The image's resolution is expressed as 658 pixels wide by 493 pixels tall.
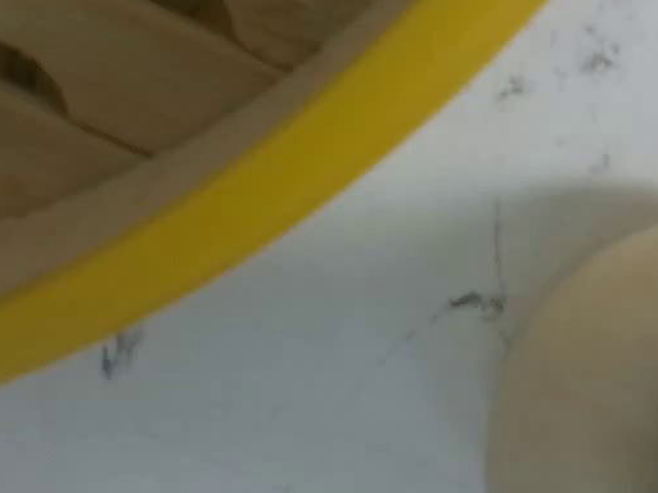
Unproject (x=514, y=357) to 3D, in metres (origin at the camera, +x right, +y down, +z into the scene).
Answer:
(0.022, 0.013, 0.141)

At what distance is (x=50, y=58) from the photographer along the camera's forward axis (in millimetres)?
115

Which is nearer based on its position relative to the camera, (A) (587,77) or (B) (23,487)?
(A) (587,77)

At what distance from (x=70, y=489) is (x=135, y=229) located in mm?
93

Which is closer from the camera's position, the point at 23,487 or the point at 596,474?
the point at 596,474

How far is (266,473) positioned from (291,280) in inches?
1.14

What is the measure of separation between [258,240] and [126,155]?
39mm

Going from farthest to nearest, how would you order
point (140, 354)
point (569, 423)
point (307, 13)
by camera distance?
point (140, 354) > point (569, 423) > point (307, 13)

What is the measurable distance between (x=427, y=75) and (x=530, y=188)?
0.071 meters

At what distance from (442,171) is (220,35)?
4.1 centimetres

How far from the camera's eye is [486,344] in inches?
6.02

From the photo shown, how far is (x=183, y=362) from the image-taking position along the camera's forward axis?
0.157 metres

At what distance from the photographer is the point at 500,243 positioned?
0.148m

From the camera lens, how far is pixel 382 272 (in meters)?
0.151

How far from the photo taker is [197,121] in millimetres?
116

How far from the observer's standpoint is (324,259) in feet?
0.495

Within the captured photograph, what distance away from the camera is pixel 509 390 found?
5.54 inches

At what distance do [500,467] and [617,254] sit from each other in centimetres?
2.9

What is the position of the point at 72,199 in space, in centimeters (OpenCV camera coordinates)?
(-2.6, -0.5, 11.6)

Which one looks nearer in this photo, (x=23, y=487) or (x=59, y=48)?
(x=59, y=48)

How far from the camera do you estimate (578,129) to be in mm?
142

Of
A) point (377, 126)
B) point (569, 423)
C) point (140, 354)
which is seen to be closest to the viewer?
point (377, 126)

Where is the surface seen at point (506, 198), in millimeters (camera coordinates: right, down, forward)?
(22, -6, 146)
